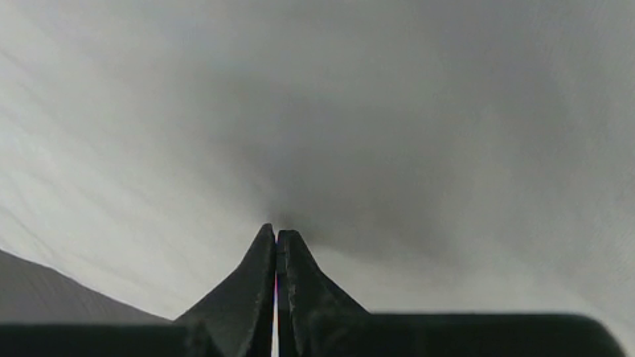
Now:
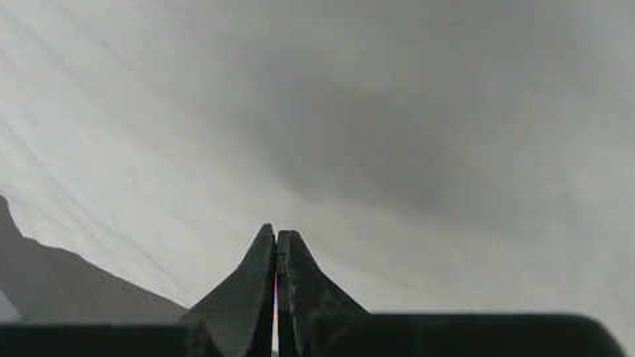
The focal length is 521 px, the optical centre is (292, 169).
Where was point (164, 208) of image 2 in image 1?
[18, 166]
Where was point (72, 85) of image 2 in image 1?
out of view
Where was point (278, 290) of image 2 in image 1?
on the gripper
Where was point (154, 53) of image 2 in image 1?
out of view
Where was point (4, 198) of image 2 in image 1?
out of view
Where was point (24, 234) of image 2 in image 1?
out of view
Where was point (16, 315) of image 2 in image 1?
out of view
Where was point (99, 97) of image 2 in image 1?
out of view
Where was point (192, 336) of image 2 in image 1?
on the gripper
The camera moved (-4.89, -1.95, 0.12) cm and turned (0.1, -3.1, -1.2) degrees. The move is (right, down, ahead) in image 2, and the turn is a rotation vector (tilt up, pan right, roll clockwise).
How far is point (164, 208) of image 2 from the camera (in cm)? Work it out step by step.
Match in image 1: (18, 166)
Lens distortion: small
With the camera's turn undone = (18, 166) rotated by (-0.1, 3.1, 1.2) degrees = (53, 162)
Parallax in x = 53 − 164 = -111 px
Pixels from centre = 53 − 292 = -239 px
Depth = (focal length × move right − pixels from centre × move ahead) / parallax = (521 × (-4.89) − (-239) × 0.12) / (-111) = (-2547.69 − (-28.68)) / (-111) = -2519.01 / (-111) = 22.7 cm
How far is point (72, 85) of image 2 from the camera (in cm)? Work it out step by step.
Match in image 1: out of view, so can't triangulate
Estimated depth ≈ 19.5 cm
